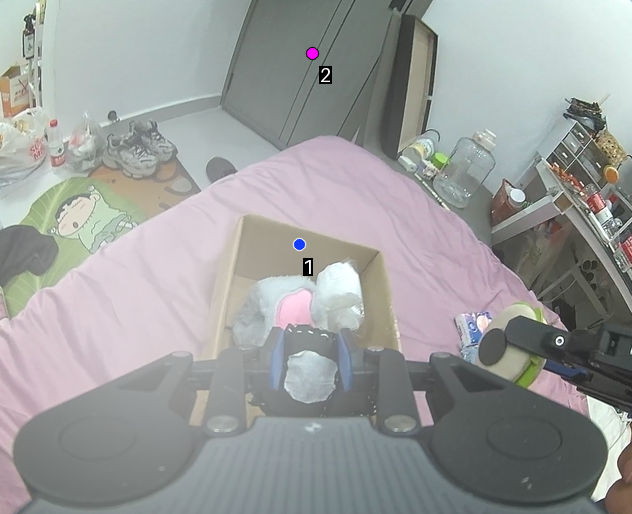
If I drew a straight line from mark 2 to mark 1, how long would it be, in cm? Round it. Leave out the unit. 117
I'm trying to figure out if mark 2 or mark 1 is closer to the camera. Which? mark 1
